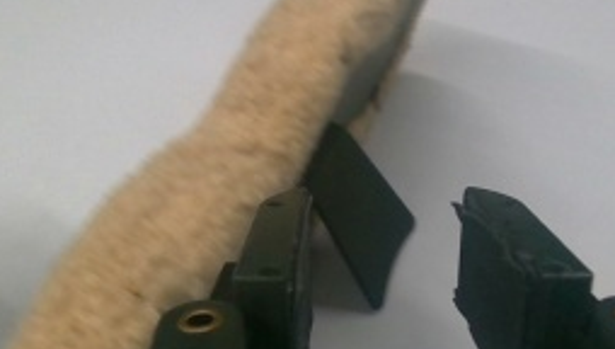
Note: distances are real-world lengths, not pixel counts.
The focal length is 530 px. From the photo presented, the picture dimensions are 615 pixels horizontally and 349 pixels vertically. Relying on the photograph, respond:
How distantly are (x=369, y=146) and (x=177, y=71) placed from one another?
0.148 metres

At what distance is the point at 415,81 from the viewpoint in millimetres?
320

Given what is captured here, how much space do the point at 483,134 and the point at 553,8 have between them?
0.133 metres

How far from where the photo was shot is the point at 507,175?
263 mm

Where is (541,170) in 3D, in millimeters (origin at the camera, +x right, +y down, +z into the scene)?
(120, -2, 262)

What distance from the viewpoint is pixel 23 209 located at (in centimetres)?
29.5

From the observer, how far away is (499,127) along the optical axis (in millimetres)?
286

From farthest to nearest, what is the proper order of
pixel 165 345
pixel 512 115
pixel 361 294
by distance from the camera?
pixel 512 115 → pixel 361 294 → pixel 165 345

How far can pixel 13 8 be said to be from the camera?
17.48 inches

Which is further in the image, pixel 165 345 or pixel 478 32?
pixel 478 32

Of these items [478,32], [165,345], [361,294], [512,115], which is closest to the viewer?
[165,345]

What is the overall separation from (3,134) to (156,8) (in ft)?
0.477

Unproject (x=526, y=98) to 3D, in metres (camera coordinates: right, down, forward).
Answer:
(0.127, -0.044, 0.298)

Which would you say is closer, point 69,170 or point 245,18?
point 69,170

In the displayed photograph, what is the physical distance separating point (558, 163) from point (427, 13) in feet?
0.503

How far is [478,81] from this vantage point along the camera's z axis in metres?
0.312

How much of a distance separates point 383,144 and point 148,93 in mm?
159

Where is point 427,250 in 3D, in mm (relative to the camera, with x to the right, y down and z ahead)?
(56, 36, 241)

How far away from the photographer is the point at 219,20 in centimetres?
39.2

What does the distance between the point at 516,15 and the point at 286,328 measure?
0.336m

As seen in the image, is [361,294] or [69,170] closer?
[361,294]

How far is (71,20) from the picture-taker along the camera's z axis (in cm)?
41.9

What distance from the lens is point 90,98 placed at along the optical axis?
1.156 feet
